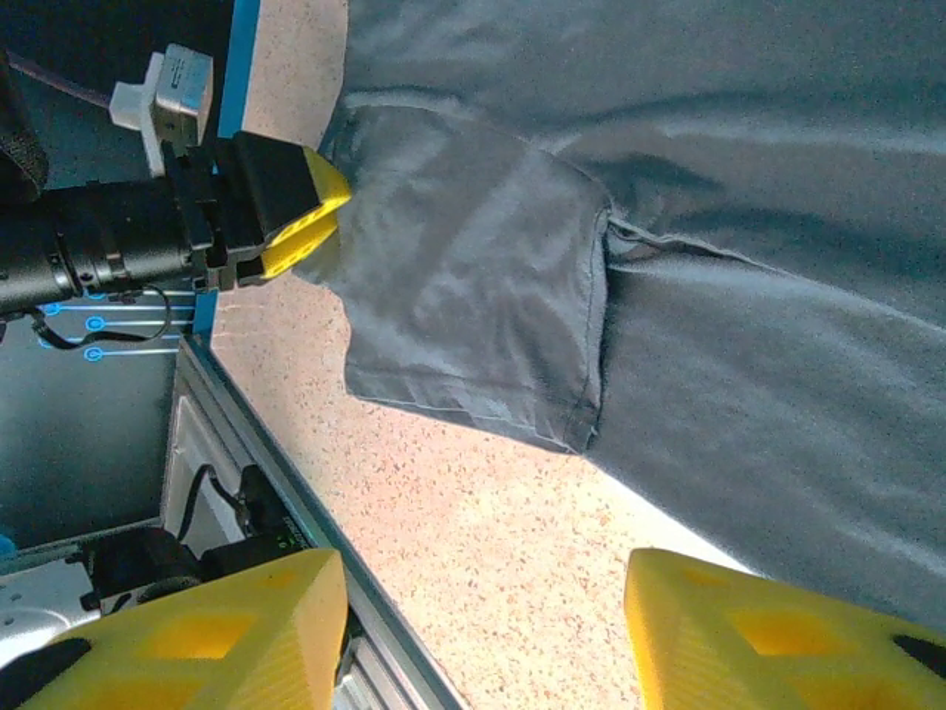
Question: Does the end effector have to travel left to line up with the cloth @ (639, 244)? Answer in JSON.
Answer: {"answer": false}

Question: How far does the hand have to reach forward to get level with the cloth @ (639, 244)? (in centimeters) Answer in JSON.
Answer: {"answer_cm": 16.0}

